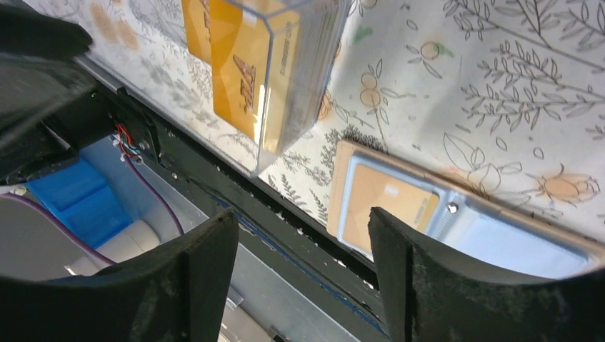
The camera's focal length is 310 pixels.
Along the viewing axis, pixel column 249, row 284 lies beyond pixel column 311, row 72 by 34.0 centimeters.
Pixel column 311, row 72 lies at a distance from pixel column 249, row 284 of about 42.5 centimeters.
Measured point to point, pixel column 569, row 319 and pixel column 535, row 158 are 13.0 centimeters apart.
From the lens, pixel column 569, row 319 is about 4.0 centimeters away.
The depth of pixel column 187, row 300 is 8.6 centimeters.
